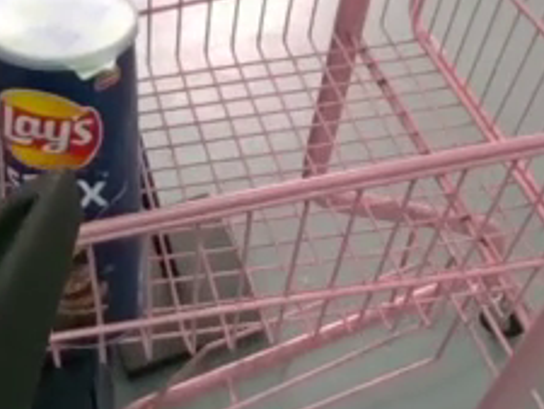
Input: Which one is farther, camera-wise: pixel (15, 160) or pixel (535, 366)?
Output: pixel (535, 366)
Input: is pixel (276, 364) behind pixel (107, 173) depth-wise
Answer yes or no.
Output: Yes.
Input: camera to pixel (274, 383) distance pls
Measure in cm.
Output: 112.8
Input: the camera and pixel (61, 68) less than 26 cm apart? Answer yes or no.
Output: No.
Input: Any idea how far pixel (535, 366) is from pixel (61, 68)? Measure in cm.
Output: 36.3
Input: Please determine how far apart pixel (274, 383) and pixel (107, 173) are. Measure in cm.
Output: 79.1
